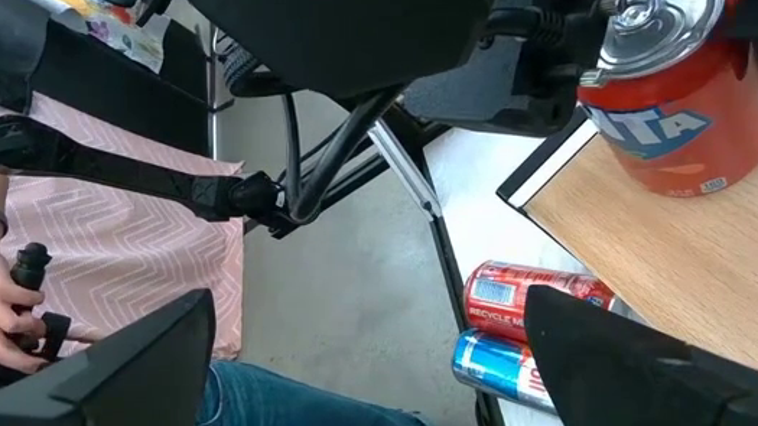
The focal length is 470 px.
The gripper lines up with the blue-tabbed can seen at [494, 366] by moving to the right.
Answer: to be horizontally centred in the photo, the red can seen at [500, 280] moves left.
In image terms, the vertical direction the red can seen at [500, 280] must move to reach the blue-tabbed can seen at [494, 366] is down.
